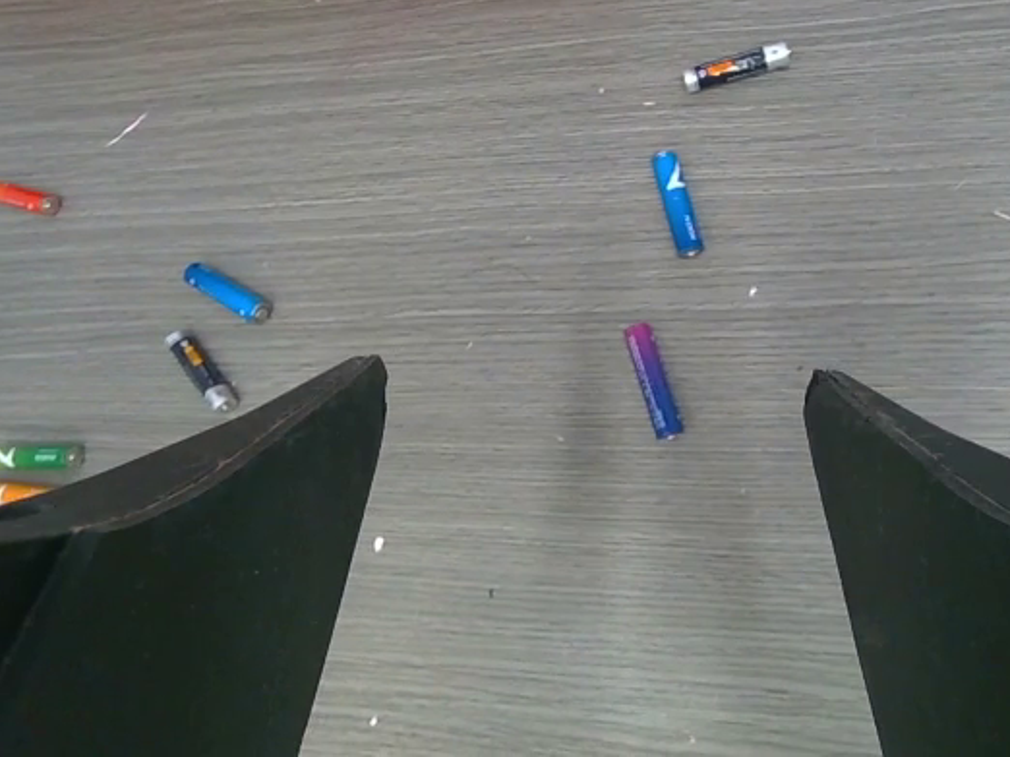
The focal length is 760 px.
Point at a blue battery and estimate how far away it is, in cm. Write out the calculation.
Location: (666, 165)
Edge pixels: (662, 151), (693, 257)
Size in pixels = √((693 − 662)² + (257 − 151)²) = 110 px
Physical size ≈ 4.4 cm
Distance from the camera = focal length × physical size ÷ size in pixels = 760 × 4.4 ÷ 110 = 30.4 cm
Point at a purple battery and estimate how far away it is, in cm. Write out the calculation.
Location: (639, 339)
Edge pixels: (635, 324), (671, 438)
Size in pixels = √((671 − 635)² + (438 − 324)²) = 120 px
Physical size ≈ 4.4 cm
Distance from the camera = focal length × physical size ÷ size in pixels = 760 × 4.4 ÷ 120 = 27.9 cm
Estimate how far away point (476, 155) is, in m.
0.321
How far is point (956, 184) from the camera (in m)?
0.279
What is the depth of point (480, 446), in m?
0.291
